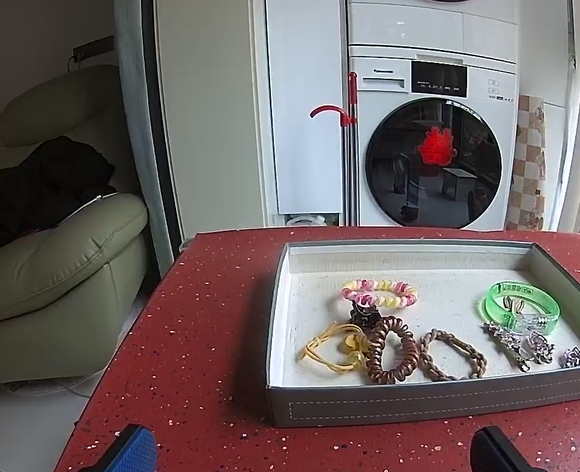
Q: i need the depth for the point at (354, 99)
A: 101.8 cm.
Q: depth from camera for the point at (329, 395)
A: 19.9 cm.
Q: Between the point at (454, 164) and the point at (138, 352), how far is it?
A: 121.1 cm.
Q: How far is the point at (239, 115) to the point at (329, 395)?
A: 87.9 cm.
Q: Where along the depth axis is the point at (454, 164), counting from the camera?
A: 121.9 cm.
